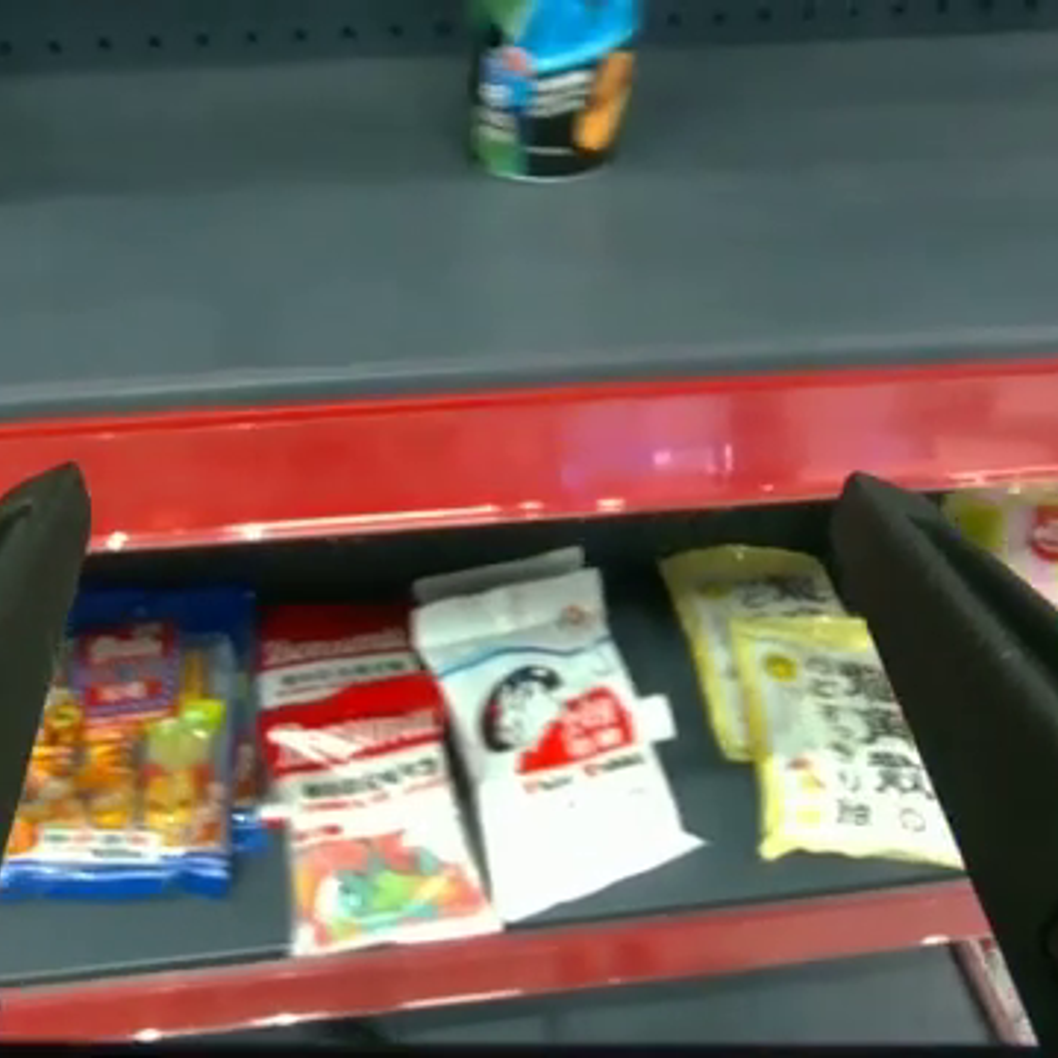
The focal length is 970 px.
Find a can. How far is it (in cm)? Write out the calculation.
Pixel: (551, 72)
Opposite edges: (471, 89), (630, 89)
Span in the image = 630 - 471 = 159 px
True span ≈ 6.2 cm
Depth = focal length · true span / span in the image = 970 · 6.2 / 159 = 37.8 cm
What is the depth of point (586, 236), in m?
0.354
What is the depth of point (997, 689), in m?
0.094
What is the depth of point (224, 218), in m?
0.369
